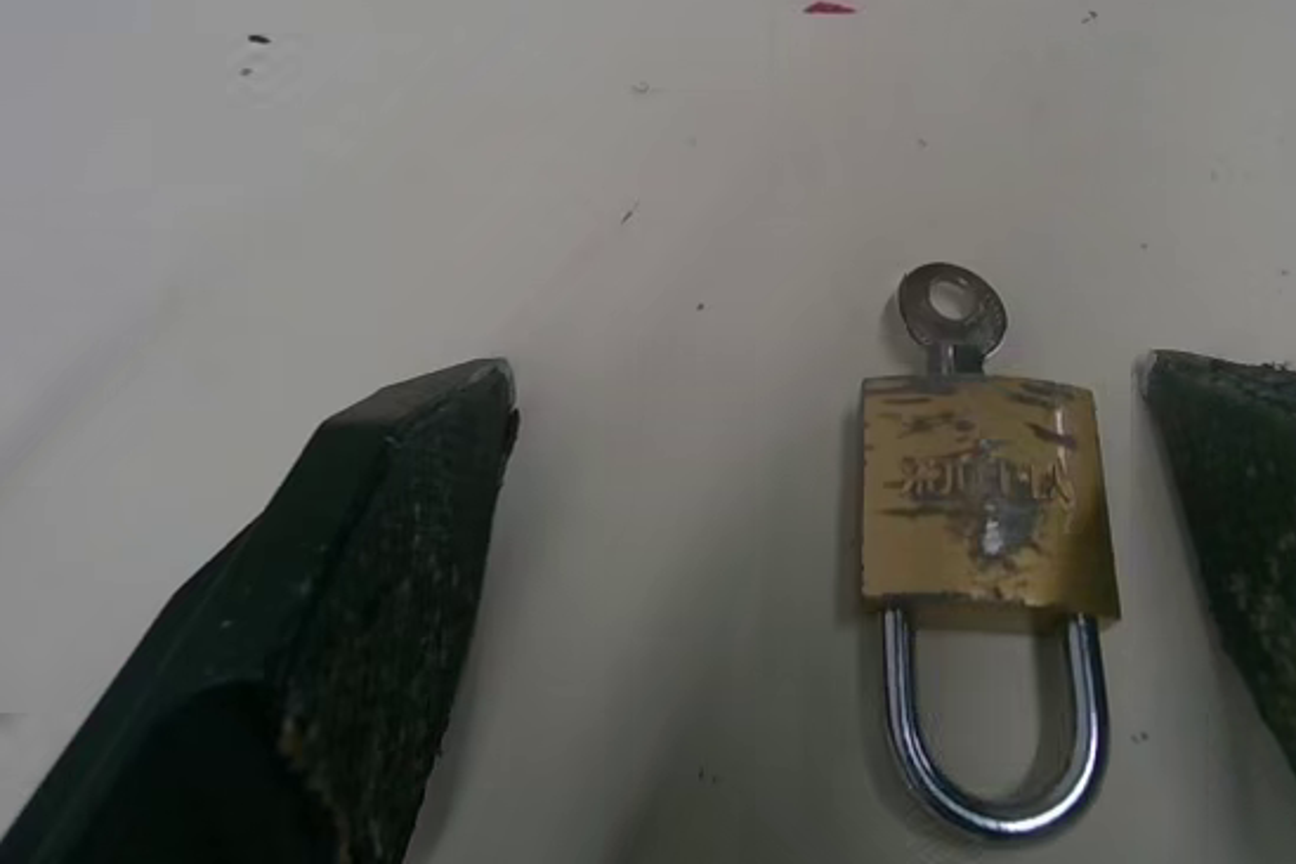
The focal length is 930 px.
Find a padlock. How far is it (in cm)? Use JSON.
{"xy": [983, 499], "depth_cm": 8.7}
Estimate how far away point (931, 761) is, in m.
0.081
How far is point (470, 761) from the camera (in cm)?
8.4
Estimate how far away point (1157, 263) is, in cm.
10.9
